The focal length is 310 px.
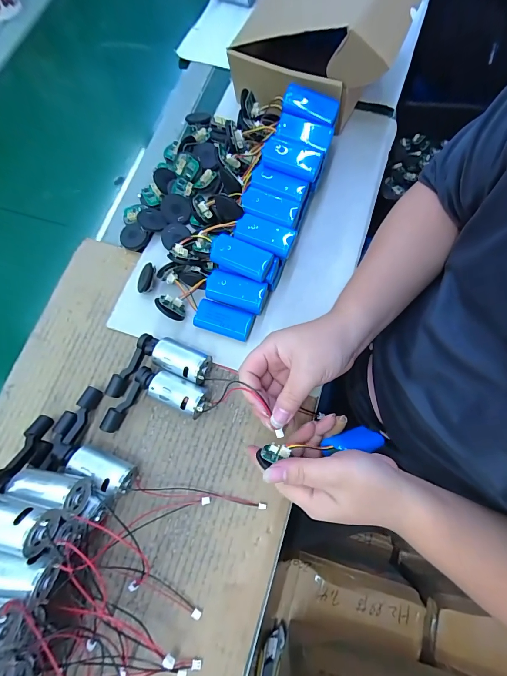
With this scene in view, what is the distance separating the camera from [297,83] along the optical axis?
0.395m

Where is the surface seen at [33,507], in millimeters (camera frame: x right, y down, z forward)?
(-176, 139, 278)

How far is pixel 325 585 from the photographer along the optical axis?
530 mm

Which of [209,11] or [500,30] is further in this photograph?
[500,30]

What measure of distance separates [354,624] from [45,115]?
112.9 centimetres

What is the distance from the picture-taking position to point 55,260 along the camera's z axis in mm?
855

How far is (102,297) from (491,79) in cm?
98.9

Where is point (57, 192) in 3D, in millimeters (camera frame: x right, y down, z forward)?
(-442, -338, 786)

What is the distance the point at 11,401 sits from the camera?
39.4 cm

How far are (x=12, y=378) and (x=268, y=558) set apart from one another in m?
0.358

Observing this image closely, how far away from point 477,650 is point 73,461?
691 millimetres

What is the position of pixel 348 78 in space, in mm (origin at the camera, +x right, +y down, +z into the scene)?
(122, -322, 380)

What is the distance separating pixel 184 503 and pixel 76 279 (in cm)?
31.1

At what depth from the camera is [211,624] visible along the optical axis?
0.312 metres

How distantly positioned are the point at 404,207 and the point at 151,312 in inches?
12.88

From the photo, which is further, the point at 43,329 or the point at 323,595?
the point at 323,595

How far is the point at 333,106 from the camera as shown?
0.387m

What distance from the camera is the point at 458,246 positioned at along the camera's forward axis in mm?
288

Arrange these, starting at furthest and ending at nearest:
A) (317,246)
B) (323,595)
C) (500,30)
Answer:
1. (500,30)
2. (323,595)
3. (317,246)

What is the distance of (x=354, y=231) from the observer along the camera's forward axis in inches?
16.38

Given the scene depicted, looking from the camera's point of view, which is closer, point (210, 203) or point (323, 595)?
point (210, 203)

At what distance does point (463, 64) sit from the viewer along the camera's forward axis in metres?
0.703

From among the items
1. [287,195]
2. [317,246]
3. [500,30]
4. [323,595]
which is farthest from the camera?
[500,30]
